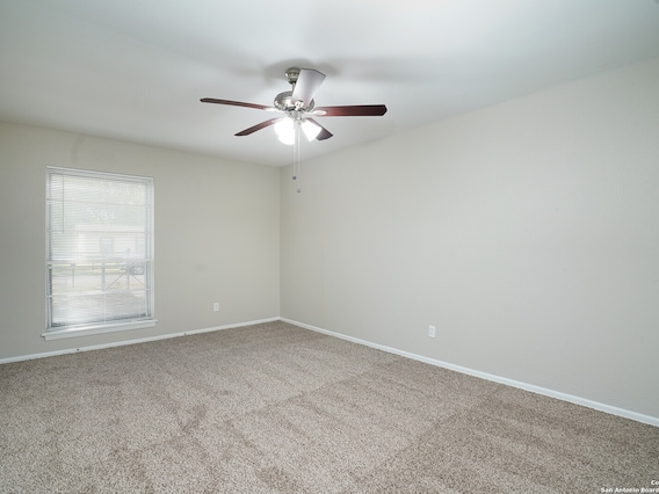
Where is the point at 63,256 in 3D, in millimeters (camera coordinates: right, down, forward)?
(-2989, 110, 4144)

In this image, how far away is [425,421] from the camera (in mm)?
2582

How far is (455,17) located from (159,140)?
3.62m

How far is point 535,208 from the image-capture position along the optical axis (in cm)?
308

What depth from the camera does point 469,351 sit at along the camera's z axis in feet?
11.6

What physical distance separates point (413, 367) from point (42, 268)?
408cm

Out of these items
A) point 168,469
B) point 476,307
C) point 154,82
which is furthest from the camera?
point 476,307

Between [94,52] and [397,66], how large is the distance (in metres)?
2.05

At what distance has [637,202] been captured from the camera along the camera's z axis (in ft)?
8.48

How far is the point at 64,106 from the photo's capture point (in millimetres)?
3345

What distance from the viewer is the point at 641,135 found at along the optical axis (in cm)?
257

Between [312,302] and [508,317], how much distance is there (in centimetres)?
278

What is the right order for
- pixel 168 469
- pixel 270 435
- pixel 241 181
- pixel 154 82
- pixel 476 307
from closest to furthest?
1. pixel 168 469
2. pixel 270 435
3. pixel 154 82
4. pixel 476 307
5. pixel 241 181

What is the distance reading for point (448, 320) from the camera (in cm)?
370

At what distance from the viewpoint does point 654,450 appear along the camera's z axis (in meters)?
2.22

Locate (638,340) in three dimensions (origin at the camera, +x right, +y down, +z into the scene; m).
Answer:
(2.16, 0.65, 2.58)

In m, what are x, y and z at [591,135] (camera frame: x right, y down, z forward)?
(1.97, -0.84, 2.78)

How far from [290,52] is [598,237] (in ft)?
8.47

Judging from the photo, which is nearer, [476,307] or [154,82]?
[154,82]

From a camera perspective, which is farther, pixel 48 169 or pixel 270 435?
pixel 48 169

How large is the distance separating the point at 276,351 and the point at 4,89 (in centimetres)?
344

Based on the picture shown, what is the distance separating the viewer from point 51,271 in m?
4.07
